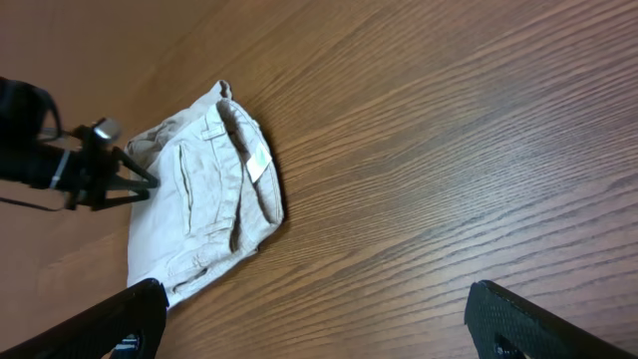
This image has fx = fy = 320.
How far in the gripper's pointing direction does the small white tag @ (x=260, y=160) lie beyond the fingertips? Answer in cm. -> 34.2
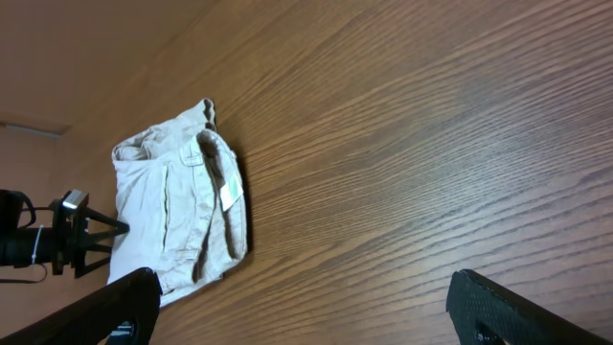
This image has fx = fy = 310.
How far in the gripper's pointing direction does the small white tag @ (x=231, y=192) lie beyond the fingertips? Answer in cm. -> 32.0
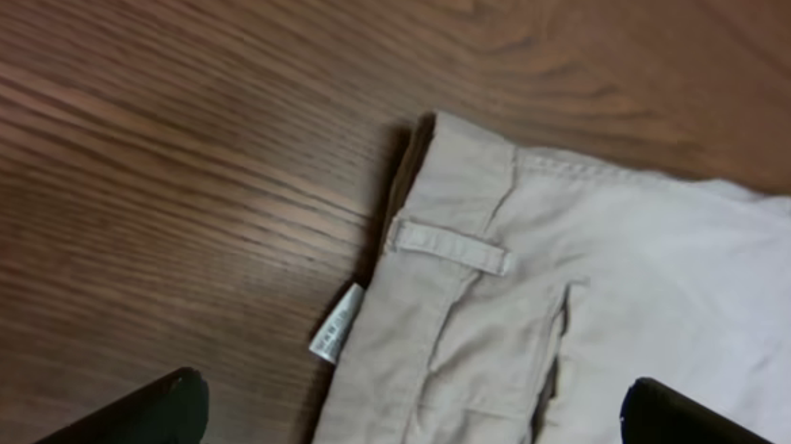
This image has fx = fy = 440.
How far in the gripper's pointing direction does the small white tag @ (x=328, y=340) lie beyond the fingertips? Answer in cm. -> 8.7
